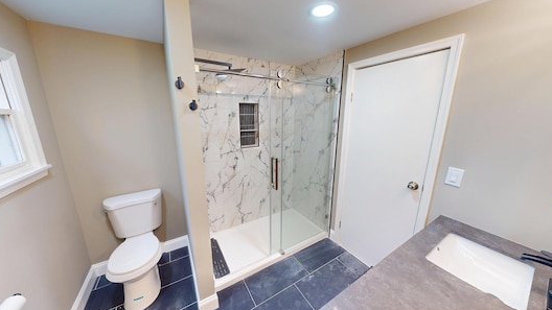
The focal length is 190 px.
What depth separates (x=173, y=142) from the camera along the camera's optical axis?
1.97 metres

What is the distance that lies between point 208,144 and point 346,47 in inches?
72.2

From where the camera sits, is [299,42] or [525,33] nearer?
[525,33]

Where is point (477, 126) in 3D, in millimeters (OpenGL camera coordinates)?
(1297, 185, -1222)

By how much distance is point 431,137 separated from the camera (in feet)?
4.71

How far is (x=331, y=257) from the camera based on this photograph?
2.11 m

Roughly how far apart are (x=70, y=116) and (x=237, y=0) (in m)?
1.65

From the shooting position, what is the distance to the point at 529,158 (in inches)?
41.8

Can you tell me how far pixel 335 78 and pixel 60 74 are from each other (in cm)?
245

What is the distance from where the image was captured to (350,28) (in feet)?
4.85

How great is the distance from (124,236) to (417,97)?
112 inches

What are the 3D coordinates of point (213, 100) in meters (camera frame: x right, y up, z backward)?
(-0.73, 0.64, -2.19)

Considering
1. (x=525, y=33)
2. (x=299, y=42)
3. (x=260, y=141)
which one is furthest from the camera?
(x=260, y=141)

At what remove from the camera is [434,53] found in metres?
1.37

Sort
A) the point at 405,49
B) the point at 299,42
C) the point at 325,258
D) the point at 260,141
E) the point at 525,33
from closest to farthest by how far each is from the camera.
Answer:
1. the point at 525,33
2. the point at 405,49
3. the point at 299,42
4. the point at 325,258
5. the point at 260,141

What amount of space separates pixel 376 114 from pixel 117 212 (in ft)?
8.35

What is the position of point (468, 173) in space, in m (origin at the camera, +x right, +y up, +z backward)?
(1.30, -0.12, -1.28)

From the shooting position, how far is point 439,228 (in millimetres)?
1278

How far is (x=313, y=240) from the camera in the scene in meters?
2.34

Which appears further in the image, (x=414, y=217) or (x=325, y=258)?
(x=325, y=258)

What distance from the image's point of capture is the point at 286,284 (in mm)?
1795

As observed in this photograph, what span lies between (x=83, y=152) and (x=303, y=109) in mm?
2313

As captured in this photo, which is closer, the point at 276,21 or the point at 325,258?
the point at 276,21
